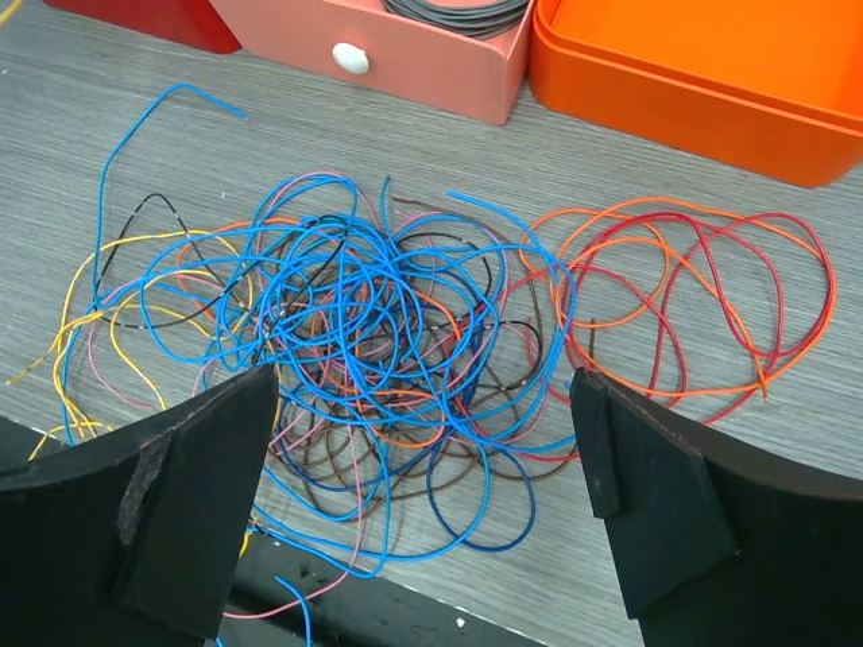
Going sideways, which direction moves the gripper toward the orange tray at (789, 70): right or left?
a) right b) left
a
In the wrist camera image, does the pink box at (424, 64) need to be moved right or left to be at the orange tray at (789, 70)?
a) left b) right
b
